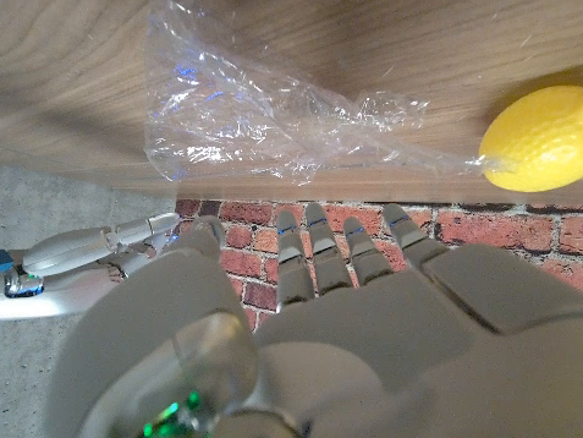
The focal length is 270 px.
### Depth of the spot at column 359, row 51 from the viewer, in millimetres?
159mm

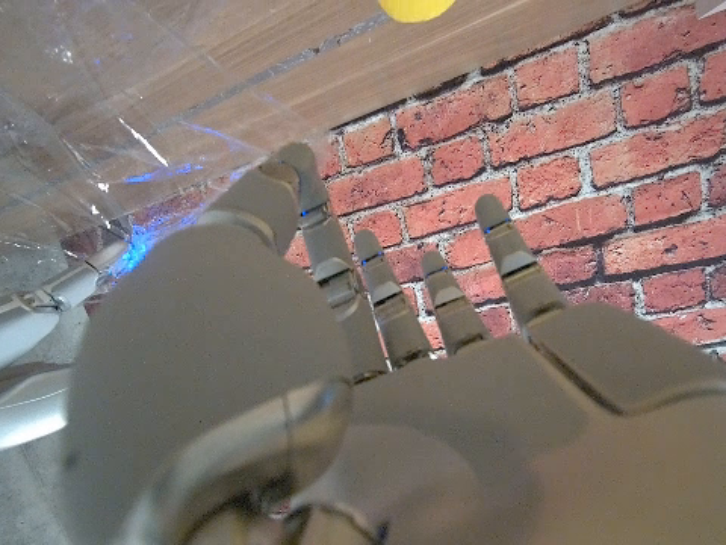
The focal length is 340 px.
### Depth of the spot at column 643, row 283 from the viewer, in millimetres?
538mm

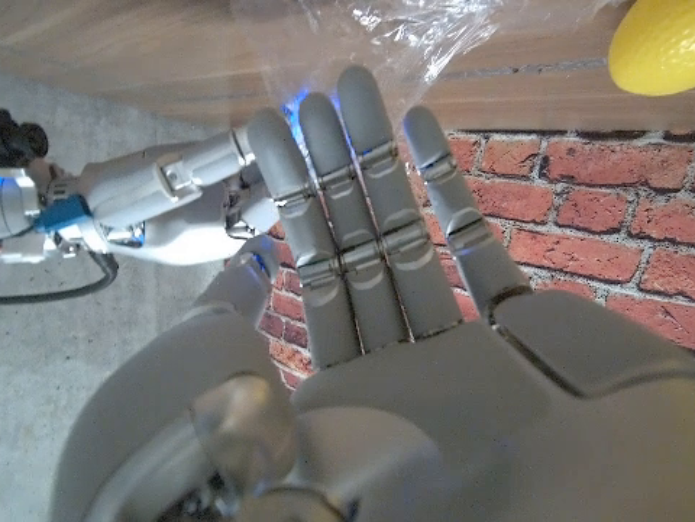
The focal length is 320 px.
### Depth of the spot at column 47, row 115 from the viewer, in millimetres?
676mm

